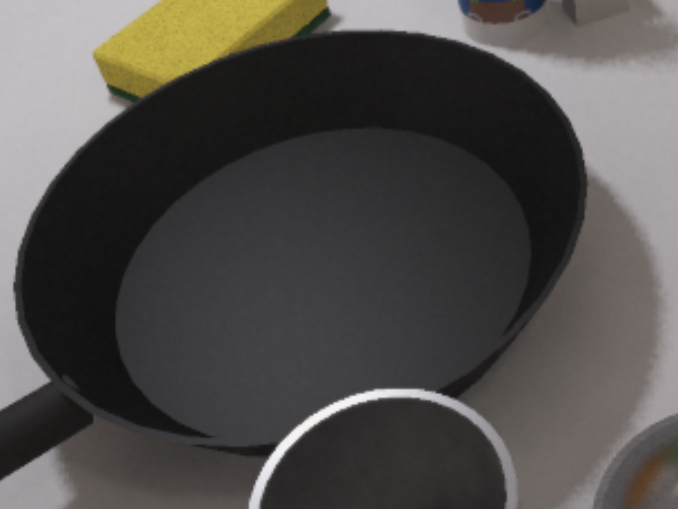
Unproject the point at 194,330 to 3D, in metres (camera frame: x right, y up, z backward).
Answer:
(-0.061, -0.032, -0.489)

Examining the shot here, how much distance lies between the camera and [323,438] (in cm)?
34.5

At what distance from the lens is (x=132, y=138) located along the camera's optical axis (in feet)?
1.767

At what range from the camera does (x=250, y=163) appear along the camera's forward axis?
1.829 feet

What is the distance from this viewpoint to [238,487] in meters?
0.433

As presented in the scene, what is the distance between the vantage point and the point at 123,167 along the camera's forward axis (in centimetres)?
53.5

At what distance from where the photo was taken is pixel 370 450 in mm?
358

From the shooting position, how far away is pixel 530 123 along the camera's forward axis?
49.1 cm

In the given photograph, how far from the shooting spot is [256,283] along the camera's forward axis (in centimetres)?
49.9

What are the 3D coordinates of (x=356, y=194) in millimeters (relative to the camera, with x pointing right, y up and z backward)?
(9, 28, -525)

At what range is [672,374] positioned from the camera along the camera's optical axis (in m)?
0.421

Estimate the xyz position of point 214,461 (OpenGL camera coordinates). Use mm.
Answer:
(-47, -80, -444)
